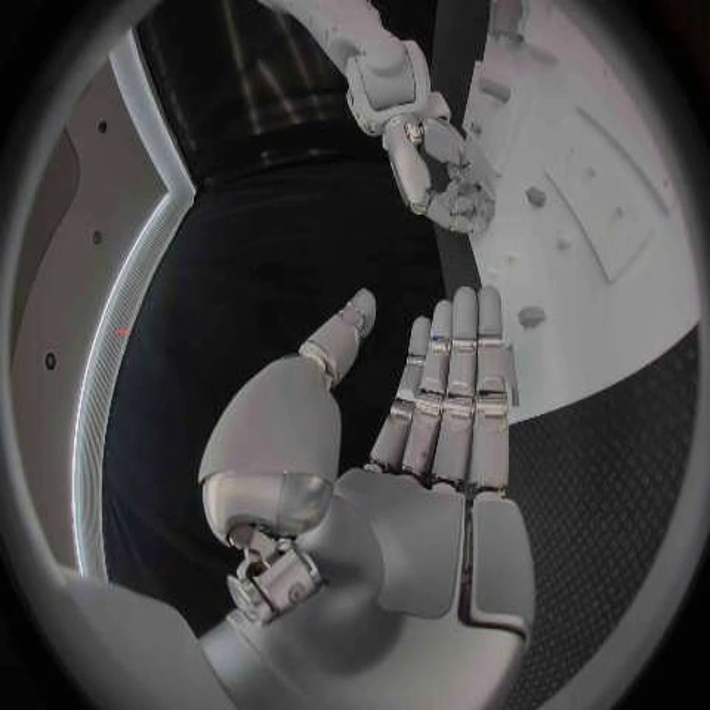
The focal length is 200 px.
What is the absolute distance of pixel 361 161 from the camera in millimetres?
1205

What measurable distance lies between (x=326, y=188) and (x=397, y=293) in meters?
0.784

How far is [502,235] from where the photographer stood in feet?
0.591

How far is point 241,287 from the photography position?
2.735ft

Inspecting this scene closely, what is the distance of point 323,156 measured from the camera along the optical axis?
1.184 m

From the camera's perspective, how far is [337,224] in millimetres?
943

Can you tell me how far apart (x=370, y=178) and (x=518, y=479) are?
4.576 feet

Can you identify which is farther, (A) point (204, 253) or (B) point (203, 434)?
(A) point (204, 253)

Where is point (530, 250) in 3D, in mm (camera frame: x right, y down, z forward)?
(174, -85, 148)

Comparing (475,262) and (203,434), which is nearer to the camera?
(475,262)

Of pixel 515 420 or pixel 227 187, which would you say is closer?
pixel 515 420

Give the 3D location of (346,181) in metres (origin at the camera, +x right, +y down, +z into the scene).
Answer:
(-0.071, -0.889, 1.102)

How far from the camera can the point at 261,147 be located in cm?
110.3

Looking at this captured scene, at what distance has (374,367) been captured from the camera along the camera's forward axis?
662 mm

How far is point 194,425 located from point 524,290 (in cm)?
94.0

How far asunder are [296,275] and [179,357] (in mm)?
639

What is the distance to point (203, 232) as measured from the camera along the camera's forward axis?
1.055 metres

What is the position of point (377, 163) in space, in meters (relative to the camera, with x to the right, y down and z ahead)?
(0.142, -1.096, 1.185)

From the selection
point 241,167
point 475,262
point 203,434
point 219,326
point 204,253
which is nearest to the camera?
point 475,262

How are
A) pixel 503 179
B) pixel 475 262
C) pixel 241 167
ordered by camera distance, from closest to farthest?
pixel 503 179
pixel 475 262
pixel 241 167

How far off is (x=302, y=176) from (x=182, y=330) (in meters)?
1.098

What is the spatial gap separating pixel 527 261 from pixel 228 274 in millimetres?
1136

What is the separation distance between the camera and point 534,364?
15.9cm
